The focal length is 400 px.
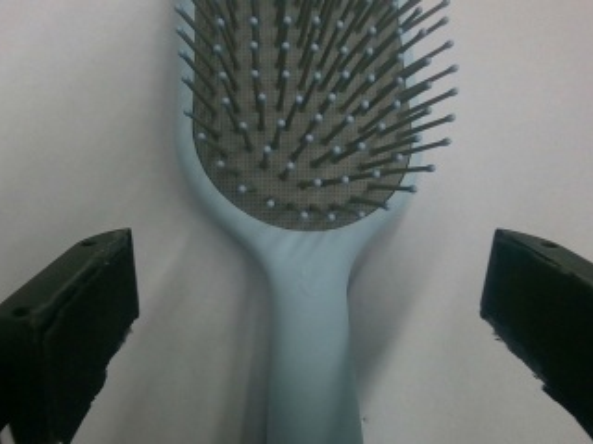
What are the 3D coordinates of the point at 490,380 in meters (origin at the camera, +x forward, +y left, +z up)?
(0.128, -0.060, -0.049)

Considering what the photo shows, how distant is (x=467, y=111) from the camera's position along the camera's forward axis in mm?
145

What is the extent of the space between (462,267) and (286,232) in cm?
6.4

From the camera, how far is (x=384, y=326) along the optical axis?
125 mm

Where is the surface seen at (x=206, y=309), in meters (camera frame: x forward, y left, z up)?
(0.117, 0.026, -0.026)

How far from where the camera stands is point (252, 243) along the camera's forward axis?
105mm

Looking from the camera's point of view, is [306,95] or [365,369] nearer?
[306,95]

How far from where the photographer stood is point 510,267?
0.085 m

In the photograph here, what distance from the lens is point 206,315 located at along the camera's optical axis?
11.6cm

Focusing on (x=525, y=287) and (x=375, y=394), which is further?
(x=375, y=394)

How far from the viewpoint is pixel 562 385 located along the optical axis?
7.4 centimetres

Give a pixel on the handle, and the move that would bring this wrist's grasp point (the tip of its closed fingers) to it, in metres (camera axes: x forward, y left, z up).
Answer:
(312, 306), offset (-0.009, -0.001, -0.014)

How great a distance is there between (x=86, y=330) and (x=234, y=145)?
0.188 ft

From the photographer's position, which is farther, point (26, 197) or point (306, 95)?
point (26, 197)

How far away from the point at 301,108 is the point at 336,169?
21 millimetres

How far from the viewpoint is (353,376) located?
105mm

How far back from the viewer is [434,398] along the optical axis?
0.124 metres

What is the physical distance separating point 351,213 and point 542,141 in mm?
88
